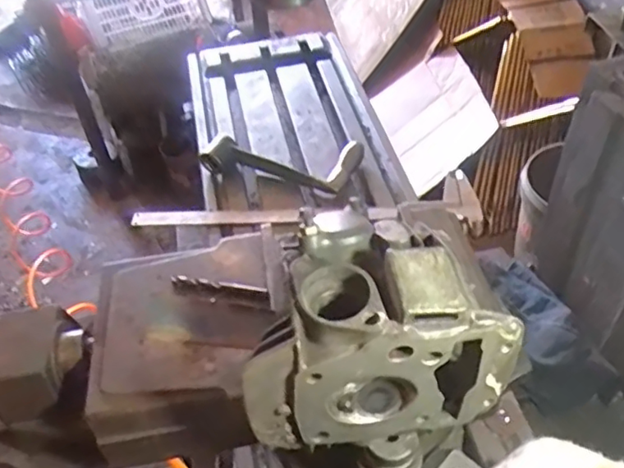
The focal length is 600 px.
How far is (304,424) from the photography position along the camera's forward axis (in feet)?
1.14

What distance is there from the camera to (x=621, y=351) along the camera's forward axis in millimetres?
654

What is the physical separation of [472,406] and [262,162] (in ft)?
1.49

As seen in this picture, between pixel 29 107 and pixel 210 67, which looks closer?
pixel 210 67

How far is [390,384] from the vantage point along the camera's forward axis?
0.34 meters

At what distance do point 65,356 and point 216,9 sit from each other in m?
2.12

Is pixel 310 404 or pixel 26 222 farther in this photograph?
pixel 26 222

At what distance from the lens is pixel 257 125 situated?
2.635 ft

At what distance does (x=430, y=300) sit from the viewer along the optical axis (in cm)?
29.4

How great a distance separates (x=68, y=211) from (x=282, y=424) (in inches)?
62.73

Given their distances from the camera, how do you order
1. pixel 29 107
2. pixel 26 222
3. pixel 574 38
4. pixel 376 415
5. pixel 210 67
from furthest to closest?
pixel 29 107 > pixel 574 38 > pixel 26 222 > pixel 210 67 > pixel 376 415

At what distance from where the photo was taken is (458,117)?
1.88m

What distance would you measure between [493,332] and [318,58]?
2.246ft

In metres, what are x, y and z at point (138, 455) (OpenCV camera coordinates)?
(-0.120, 0.153, 0.416)

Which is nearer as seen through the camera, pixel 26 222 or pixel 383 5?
pixel 26 222

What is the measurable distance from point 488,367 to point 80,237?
5.220 feet

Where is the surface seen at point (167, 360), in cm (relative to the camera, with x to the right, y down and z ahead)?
(-9.8, 8.6, 40.6)

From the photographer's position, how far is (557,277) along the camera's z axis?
0.77 m

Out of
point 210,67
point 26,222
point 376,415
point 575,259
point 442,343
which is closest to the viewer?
point 442,343

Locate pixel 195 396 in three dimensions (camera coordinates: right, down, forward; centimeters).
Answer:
(-7.5, 10.6, 39.1)

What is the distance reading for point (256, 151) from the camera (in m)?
0.75

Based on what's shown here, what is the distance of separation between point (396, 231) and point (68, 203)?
1.66 meters

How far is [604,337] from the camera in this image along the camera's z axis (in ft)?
2.21
